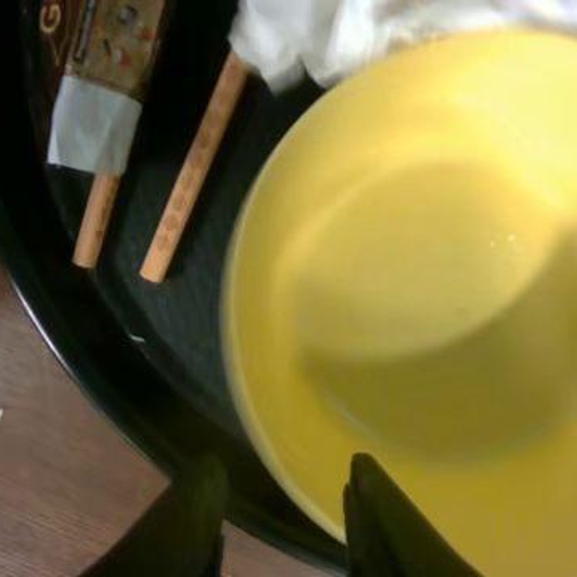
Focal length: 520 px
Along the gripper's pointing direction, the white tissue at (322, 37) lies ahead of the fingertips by 6.4 centimeters.
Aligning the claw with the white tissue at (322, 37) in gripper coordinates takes 1.0 centimeters right and 7.4 centimeters up.
